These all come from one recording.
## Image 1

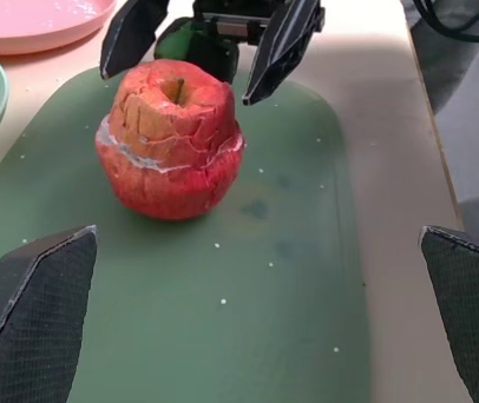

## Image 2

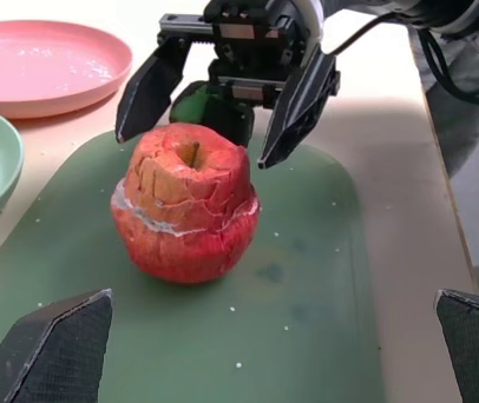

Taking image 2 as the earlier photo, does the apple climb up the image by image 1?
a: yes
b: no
a
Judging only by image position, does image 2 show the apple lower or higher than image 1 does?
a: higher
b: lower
b
